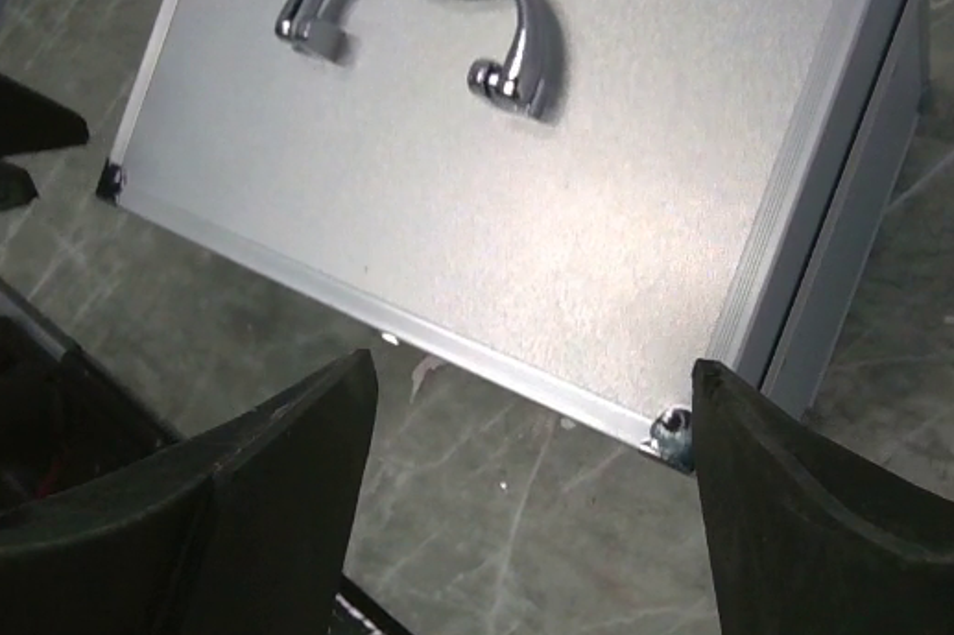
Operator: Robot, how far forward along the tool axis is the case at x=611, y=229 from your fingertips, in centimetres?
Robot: 6.1 centimetres
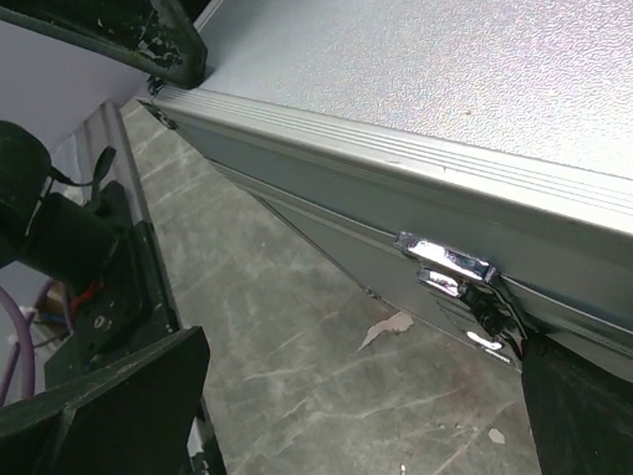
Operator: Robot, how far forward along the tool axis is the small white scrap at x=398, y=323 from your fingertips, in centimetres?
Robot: 8.3 centimetres
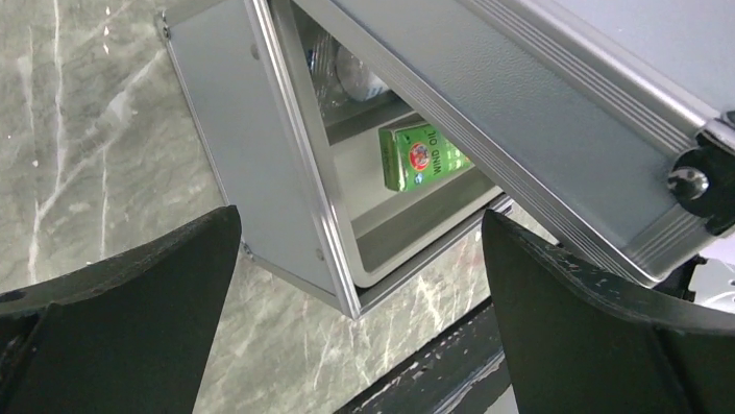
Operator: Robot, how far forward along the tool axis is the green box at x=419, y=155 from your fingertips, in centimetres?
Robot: 8.3 centimetres
